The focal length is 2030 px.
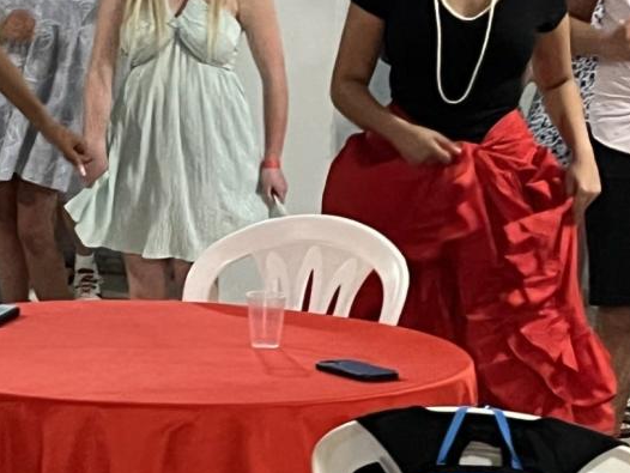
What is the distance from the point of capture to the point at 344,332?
3.66 meters

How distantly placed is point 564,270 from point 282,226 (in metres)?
0.69

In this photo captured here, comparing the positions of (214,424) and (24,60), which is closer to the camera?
(214,424)

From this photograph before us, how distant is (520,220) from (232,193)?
4.13 ft

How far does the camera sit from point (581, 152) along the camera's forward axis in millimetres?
4648

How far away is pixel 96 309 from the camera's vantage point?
3804 millimetres

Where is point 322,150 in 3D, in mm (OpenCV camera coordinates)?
(22, -251, 5899)

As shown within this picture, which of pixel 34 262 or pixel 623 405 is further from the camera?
pixel 34 262

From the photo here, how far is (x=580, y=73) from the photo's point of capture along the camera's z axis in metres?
6.71

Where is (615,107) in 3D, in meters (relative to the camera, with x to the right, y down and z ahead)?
(0.72, -0.31, 4.95)

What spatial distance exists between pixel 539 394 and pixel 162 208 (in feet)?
4.65

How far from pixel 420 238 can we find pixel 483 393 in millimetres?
378

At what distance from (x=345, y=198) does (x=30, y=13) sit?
8.42 ft

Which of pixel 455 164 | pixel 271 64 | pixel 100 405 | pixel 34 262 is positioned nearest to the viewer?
pixel 100 405

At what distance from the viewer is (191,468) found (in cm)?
299

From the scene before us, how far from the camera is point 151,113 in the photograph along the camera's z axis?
18.1 ft

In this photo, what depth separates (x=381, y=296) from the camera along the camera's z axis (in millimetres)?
4300

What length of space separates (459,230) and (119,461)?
1.62 meters

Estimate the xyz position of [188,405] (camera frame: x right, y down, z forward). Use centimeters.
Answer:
(-19, 25, 300)

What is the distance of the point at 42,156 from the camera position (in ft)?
21.8

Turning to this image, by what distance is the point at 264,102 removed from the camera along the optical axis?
18.0 feet

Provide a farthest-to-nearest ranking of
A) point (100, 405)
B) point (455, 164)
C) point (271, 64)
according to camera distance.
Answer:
point (271, 64)
point (455, 164)
point (100, 405)

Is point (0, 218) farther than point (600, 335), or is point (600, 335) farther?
point (0, 218)
